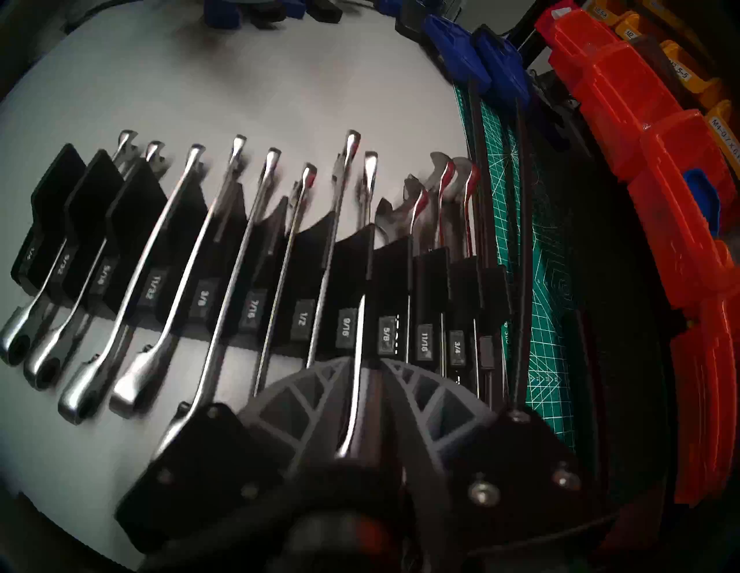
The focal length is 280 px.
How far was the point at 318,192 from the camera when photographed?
0.541ft

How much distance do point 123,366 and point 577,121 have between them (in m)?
0.713

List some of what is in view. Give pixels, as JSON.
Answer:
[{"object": "green cutting mat", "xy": [536, 248]}]

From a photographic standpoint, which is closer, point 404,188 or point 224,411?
point 224,411

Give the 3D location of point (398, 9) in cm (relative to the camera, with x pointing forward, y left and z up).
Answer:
(32.6, -4.6, 38.0)

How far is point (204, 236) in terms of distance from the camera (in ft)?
0.386

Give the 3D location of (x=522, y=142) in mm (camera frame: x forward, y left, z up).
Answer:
(238, -145, 130)

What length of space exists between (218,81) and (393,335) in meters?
0.205

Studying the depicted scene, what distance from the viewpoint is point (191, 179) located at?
123 millimetres

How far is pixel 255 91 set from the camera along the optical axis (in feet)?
0.589

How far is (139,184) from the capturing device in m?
0.103

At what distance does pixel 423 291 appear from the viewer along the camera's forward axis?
0.430 ft

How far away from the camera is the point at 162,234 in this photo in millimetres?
106

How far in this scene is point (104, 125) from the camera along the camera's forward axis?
12.9 centimetres

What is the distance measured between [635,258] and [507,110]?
255 millimetres

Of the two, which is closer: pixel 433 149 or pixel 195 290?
pixel 195 290

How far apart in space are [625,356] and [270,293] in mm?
310

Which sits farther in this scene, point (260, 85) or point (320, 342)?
point (260, 85)
